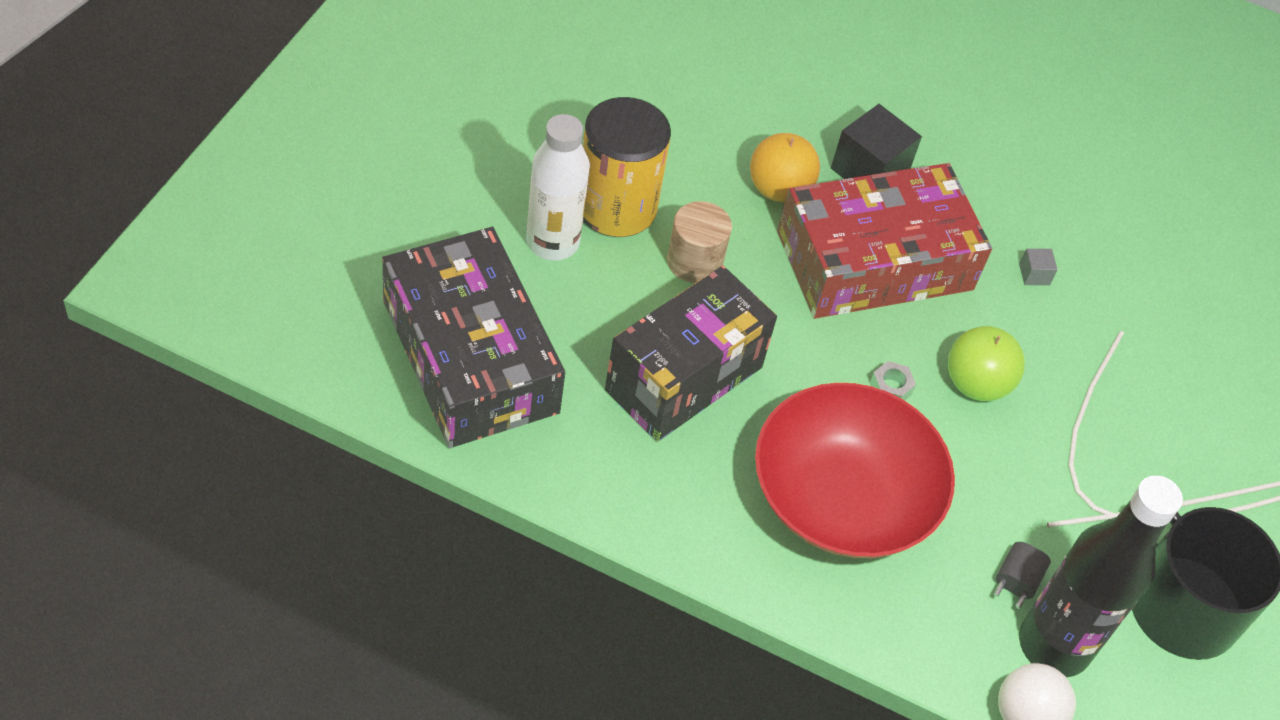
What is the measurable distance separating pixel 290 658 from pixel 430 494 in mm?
267

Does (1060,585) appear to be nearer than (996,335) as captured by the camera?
Yes

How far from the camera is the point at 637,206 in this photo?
1500mm

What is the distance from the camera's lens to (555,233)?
148.2cm

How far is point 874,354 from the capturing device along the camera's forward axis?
1492mm

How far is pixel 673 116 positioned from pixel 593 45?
0.378 ft

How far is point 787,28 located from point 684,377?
50.3cm

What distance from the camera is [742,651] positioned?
2.027 metres

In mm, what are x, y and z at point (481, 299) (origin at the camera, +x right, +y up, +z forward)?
(-129, 49, 1401)

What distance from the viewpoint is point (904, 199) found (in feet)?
4.969

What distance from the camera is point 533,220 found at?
4.864 feet

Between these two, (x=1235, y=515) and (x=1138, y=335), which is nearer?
(x=1235, y=515)

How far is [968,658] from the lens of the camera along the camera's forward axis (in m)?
1.335

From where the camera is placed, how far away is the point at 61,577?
1.987m

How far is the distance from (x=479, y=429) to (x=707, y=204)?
291 mm

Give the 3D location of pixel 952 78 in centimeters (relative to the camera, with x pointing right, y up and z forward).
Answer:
(30.9, 27.8, 169.6)

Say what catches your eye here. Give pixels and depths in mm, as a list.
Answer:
- bottle (1099,581): 1219 mm
- box (689,352): 1376 mm

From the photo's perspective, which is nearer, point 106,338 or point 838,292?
point 838,292
